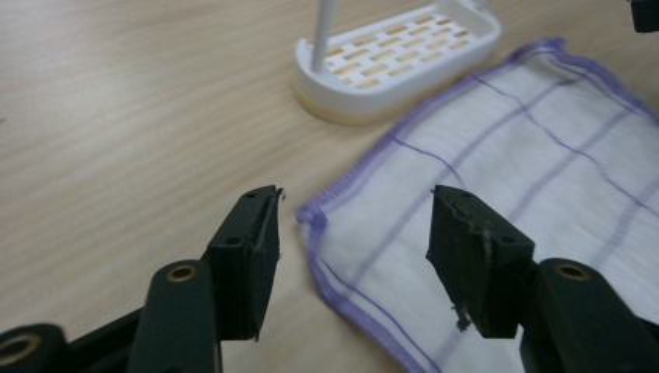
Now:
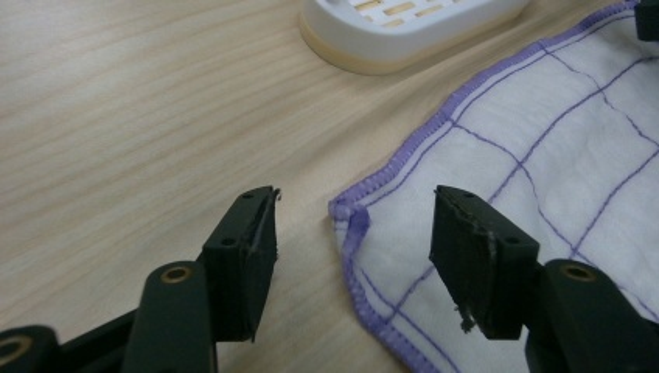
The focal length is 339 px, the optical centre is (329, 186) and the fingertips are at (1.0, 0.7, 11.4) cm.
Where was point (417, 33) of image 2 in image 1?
[388, 90]
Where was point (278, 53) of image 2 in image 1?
[275, 112]
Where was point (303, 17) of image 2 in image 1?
[295, 82]
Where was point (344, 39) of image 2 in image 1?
[327, 99]
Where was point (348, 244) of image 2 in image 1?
[312, 241]
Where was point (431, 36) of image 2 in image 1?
[399, 90]
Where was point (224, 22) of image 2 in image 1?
[231, 89]
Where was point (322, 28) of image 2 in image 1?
[308, 91]
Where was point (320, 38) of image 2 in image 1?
[308, 98]
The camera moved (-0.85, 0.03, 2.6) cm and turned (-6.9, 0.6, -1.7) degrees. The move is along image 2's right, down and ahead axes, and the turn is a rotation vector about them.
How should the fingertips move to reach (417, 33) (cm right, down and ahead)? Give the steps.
In image 1: (388, 90)
Lens distortion: small
Corrected for the turn = (388, 90) rotated by (6.9, -0.6, 1.7) degrees = (390, 46)
Shift in x = 390 - 417 = -27 px
Pixels from centre = 390 - 329 = 61 px
Depth = (focal length * move right - pixels from centre * move ahead) / shift = (339 * (-0.85) - 61 * 2.6) / (-27) = (-288.15 - 158.6) / (-27) = -446.75 / (-27) = 16.5 cm
Right of the camera = (x - centre x) * depth / focal length = (417 - 329) * 16.5 / 339 = 4.3 cm
Down from the camera = (y - centre y) * depth / focal length = (33 - 186) * 16.5 / 339 = -7.4 cm
From the fingertips = (right, down, depth) - fingertips = (4.3, -7.4, 16.5) - (1.0, 0.7, 11.4) = (3.3, -8.1, 5.1) cm
Would closing now pinch that exact spot? no
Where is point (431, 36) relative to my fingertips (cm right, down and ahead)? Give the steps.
In image 1: (399, 90)
Lens distortion: small
Corrected for the turn = (399, 90) rotated by (6.9, -0.6, 1.7) degrees = (402, 47)
Shift in x = 402 - 431 = -29 px
Pixels from centre = 402 - 329 = 73 px
Depth = (focal length * move right - pixels from centre * move ahead) / shift = (339 * (-0.85) - 73 * 2.6) / (-29) = (-288.15 - 189.8) / (-29) = -477.95 / (-29) = 16.5 cm
Right of the camera = (x - centre x) * depth / focal length = (431 - 329) * 16.5 / 339 = 5.0 cm
Down from the camera = (y - centre y) * depth / focal length = (36 - 186) * 16.5 / 339 = -7.3 cm
From the fingertips = (right, down, depth) - fingertips = (5.0, -7.3, 16.5) - (1.0, 0.7, 11.4) = (4.0, -8.0, 5.1) cm
Would closing now pinch that exact spot? no
